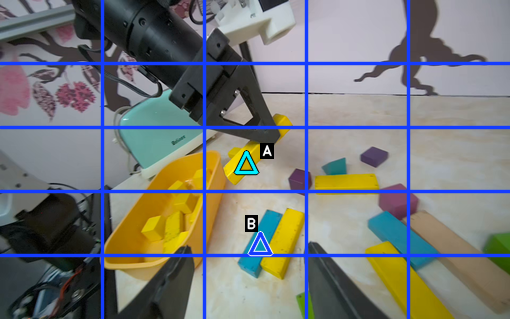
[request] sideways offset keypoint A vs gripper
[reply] Left by 0.4 cm
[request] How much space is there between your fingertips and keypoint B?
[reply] 17.9 cm
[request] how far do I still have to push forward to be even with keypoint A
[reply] 10.5 cm
